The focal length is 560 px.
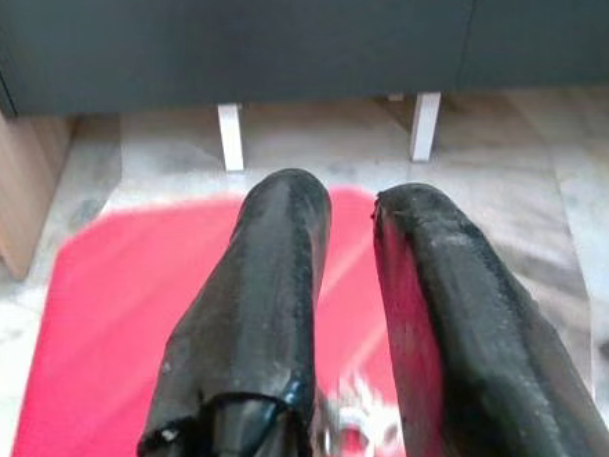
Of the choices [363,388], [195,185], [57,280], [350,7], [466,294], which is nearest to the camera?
[466,294]

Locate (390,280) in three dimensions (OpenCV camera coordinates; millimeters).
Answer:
(13, 8, 82)

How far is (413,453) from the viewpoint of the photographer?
0.250ft

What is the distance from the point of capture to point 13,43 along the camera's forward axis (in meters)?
0.851

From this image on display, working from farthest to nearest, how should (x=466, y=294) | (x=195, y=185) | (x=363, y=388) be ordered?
(x=195, y=185)
(x=363, y=388)
(x=466, y=294)

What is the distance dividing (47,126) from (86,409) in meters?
0.945

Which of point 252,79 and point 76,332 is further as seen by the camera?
point 252,79

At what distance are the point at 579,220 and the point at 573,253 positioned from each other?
0.099m

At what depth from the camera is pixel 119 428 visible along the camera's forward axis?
0.999 ft

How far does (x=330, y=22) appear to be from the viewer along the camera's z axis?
883 millimetres

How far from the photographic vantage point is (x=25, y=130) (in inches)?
40.01

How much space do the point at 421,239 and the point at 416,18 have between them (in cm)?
90.4

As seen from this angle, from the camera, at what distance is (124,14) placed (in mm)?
842

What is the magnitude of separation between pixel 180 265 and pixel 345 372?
0.142 metres

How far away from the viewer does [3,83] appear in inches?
35.20

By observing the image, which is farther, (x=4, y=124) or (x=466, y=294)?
(x=4, y=124)

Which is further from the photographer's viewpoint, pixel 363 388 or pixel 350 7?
pixel 350 7

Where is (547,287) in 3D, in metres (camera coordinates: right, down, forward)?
(0.421, 0.102, 0.959)

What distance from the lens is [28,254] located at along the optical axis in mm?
994

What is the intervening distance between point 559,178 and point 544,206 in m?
0.109

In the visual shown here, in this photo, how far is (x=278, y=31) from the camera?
0.883m

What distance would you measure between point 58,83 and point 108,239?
23.79 inches

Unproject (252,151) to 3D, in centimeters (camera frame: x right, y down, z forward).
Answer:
(-11.8, -17.5, 124.7)
